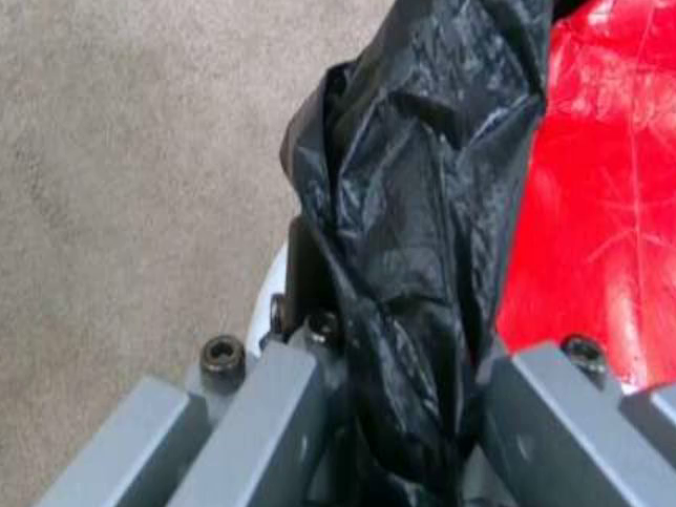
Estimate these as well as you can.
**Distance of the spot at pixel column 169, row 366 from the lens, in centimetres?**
46.0cm or so.

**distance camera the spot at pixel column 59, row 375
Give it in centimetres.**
Roughly 42.0cm.

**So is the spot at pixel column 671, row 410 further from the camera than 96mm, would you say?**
no

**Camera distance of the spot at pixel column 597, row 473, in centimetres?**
Its depth is about 6.8cm.

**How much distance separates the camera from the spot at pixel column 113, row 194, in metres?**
0.471m.

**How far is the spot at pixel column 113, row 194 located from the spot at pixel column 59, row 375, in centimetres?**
That's roughly 12.9cm.

